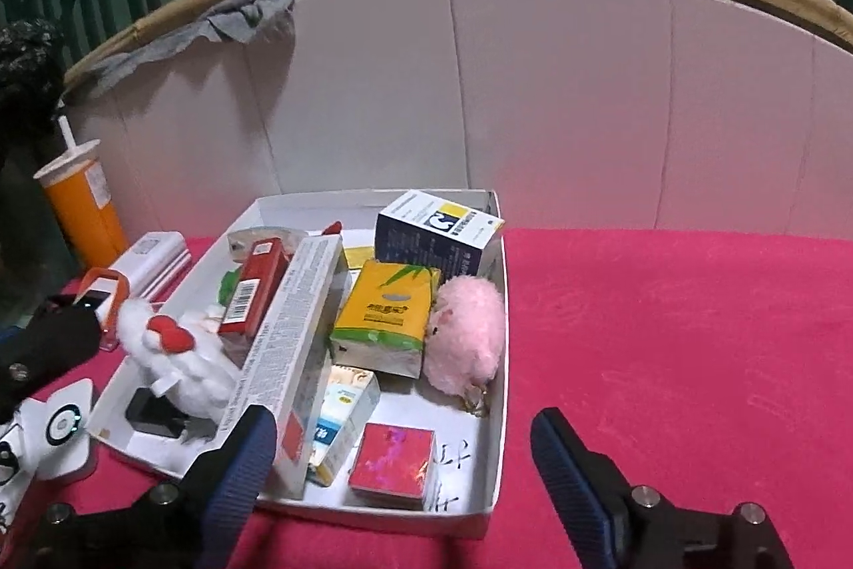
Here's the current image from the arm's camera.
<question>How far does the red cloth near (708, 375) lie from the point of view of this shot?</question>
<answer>approx. 22.0 cm</answer>
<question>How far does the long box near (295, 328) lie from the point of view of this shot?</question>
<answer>approx. 20.5 cm</answer>
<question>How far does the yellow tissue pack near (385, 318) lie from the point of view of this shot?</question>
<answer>approx. 23.2 cm</answer>
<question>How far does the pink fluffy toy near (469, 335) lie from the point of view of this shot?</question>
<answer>approx. 21.1 cm</answer>
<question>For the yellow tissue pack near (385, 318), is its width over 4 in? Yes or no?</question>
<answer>no</answer>
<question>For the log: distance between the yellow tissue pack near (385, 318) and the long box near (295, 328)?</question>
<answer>approx. 5.3 cm</answer>
